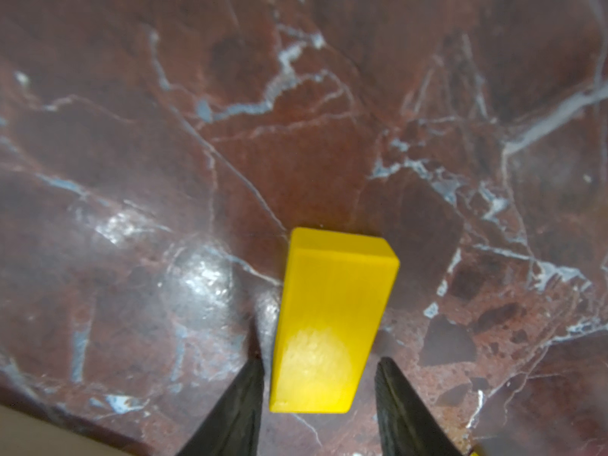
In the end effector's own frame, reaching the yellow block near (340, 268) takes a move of 0.5 cm right, 4.9 cm up and 0.8 cm back.
